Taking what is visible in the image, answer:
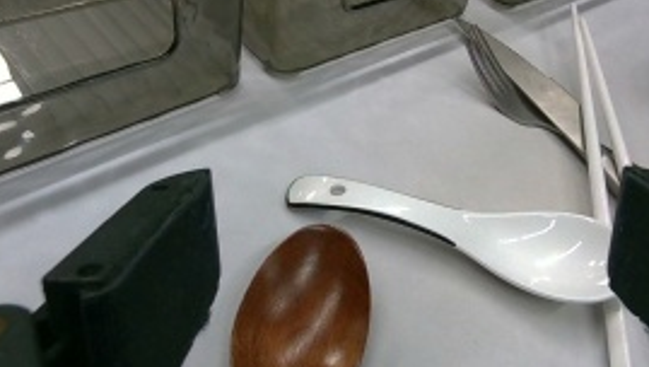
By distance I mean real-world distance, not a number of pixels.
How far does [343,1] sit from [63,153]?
0.14 metres

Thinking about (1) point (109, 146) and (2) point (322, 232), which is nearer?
(2) point (322, 232)

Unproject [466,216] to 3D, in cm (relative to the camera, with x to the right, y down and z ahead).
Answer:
(5.7, 1.3, 20.4)

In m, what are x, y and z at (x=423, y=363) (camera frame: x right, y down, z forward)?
(0.034, 0.060, 0.176)

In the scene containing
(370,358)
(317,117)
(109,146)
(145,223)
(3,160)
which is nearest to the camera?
(145,223)

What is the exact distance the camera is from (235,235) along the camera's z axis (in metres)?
0.20

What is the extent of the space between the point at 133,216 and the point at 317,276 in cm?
9.9

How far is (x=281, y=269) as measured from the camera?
175 mm

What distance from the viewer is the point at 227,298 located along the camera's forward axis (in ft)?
0.60

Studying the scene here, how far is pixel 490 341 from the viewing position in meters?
0.18

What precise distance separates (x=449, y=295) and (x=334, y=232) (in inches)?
2.02

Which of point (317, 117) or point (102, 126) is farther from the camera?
point (317, 117)

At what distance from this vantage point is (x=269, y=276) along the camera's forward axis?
174 millimetres

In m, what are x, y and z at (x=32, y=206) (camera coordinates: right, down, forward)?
(-0.103, 0.008, 0.195)

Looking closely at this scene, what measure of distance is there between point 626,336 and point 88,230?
19.7cm

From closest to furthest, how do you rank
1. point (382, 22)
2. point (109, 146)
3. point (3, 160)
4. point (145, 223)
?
point (145, 223) < point (3, 160) < point (109, 146) < point (382, 22)

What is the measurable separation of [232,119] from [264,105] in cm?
1.8

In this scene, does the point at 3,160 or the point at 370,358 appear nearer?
the point at 370,358

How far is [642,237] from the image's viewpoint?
0.265 feet

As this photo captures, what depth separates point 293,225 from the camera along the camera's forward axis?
0.21 meters

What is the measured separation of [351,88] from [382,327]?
0.422 ft

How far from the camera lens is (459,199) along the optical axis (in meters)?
0.23

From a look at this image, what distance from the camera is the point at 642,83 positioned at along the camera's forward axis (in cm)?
31.2
